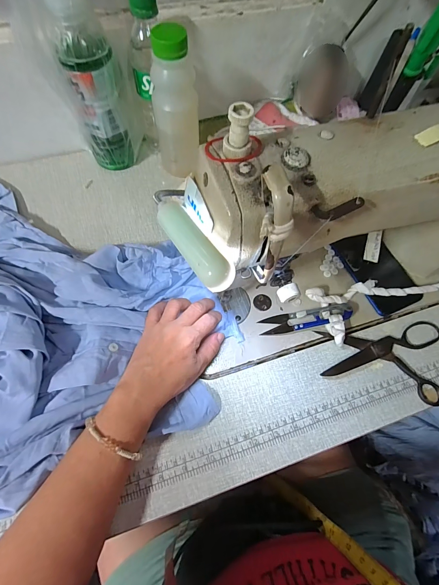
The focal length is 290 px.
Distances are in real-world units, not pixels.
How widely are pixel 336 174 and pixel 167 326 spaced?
8.73 inches

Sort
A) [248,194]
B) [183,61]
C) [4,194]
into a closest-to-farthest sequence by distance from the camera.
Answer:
[248,194] → [183,61] → [4,194]

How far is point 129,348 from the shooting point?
34.5cm

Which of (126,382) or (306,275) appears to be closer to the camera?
(126,382)

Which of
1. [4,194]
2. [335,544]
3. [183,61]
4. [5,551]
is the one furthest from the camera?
[4,194]

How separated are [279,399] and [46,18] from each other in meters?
0.490

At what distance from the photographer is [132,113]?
0.467 m

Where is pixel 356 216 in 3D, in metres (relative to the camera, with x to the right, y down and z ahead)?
(0.104, -0.056, 0.223)

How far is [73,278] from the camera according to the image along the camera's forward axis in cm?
35.1

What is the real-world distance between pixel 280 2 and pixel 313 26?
60 millimetres

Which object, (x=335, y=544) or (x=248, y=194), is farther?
(x=335, y=544)

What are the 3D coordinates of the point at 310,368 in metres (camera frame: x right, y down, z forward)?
(0.113, 0.095, 0.359)

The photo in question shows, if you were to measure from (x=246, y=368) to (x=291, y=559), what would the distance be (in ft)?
0.666

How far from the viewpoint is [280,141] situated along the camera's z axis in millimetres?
211

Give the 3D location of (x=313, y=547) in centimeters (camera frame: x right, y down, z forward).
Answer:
(10.5, 28.5, 31.2)

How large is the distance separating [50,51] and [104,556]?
68.5 cm

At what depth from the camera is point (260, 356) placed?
1.189 ft

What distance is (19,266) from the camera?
0.381 m

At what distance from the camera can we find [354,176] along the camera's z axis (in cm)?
20.6

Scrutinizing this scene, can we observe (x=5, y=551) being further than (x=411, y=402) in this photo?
No

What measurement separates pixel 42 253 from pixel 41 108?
0.230m

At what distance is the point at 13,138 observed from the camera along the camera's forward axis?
465 millimetres

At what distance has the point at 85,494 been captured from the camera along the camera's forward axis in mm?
243
